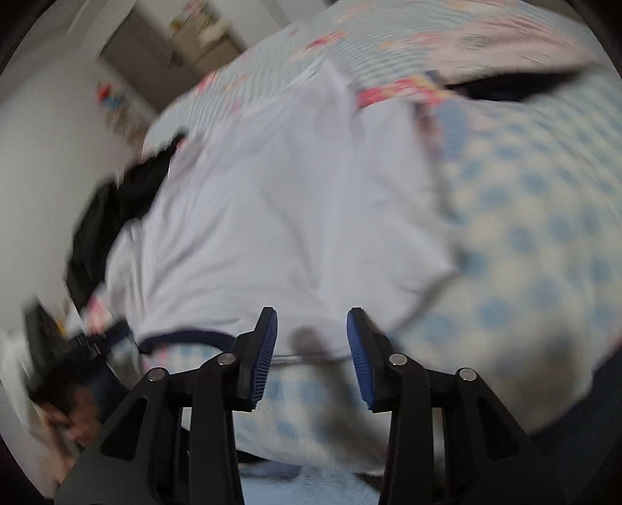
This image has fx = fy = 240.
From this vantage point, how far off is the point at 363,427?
approx. 0.105 m
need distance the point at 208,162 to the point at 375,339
approx. 0.410 m
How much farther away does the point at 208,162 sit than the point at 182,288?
approx. 0.156 m
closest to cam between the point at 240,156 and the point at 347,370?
the point at 347,370
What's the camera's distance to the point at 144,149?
approx. 1.094 m
